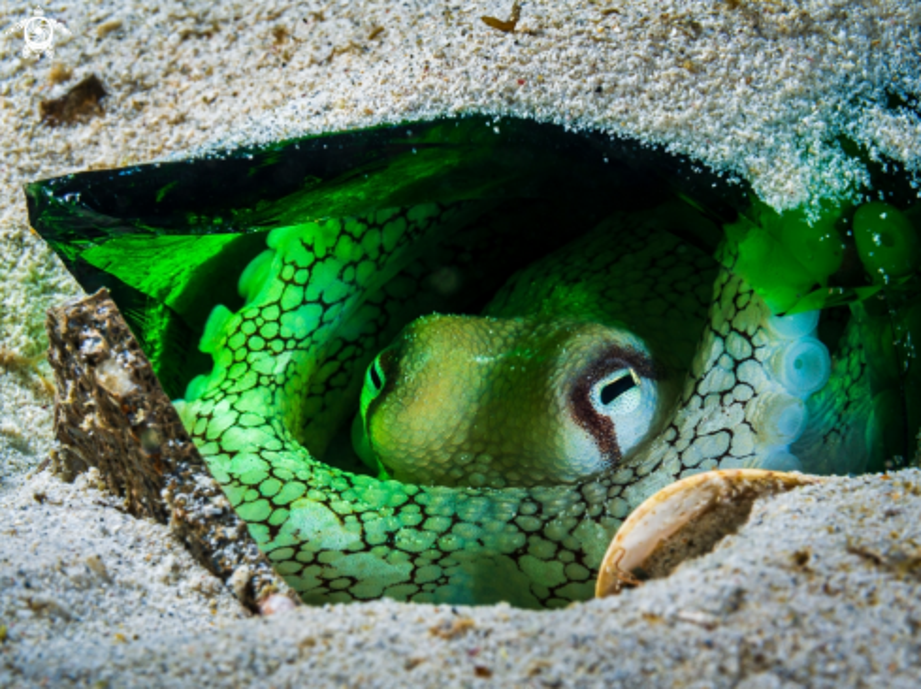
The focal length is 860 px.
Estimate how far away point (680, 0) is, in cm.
12.6
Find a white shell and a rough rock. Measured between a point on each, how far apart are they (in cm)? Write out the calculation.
White shell: pixel (686, 520), depth ≈ 9.3 cm
Rough rock: pixel (142, 441), depth ≈ 9.5 cm
Offset in the image plane ≈ 6.0 cm
Depth offset = 9.5 − 9.3 = 0.2 cm
Straight-line distance = √(offset in the image plane² + depth offset²) = √(6.0² + 0.2²) = 6.0 cm
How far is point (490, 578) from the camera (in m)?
0.12
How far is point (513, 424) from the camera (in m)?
0.13
